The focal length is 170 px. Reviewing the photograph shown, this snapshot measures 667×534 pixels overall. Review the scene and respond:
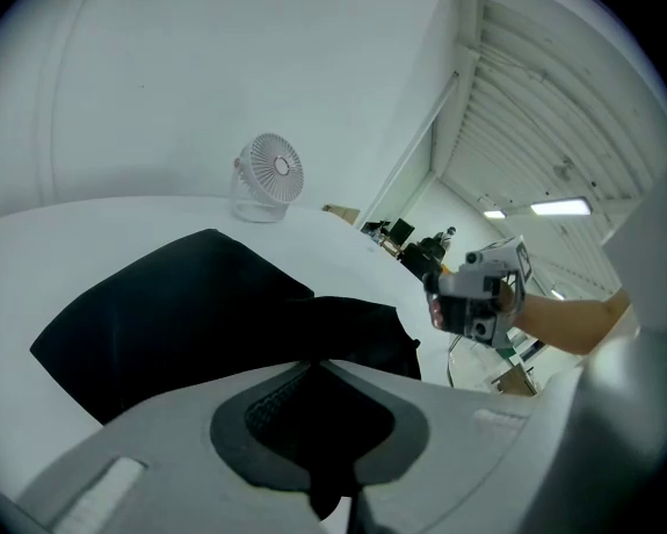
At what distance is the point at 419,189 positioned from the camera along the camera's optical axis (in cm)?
422.4

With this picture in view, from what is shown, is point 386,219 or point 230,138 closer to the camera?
point 230,138

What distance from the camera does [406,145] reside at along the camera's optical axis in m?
1.414

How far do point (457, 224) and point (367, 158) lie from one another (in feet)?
14.026

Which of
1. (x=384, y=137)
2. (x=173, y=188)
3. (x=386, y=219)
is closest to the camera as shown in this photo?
(x=173, y=188)

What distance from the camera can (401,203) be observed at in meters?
4.061

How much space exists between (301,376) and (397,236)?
388.1 centimetres

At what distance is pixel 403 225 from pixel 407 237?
0.904ft

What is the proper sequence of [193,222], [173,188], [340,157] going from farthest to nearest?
[340,157]
[173,188]
[193,222]

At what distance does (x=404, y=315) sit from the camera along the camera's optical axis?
370 mm

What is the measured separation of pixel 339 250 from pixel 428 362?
0.326 meters

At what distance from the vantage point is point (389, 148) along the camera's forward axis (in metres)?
1.176

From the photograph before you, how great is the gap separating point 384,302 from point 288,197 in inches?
11.72

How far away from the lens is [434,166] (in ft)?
12.928

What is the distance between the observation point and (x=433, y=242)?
6.712 ft

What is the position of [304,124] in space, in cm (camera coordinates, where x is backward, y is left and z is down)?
(-51.5, 9.0, -49.8)

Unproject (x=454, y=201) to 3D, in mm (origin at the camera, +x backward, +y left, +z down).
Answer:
(-4088, -3188, -1730)

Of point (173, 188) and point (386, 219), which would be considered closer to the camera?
point (173, 188)

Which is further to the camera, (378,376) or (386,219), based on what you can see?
(386,219)

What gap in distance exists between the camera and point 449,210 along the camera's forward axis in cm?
413.2

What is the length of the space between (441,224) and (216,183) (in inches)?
195.52

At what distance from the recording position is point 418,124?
4.250 feet

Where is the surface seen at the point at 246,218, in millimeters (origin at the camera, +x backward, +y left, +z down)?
(-337, 181, -103)
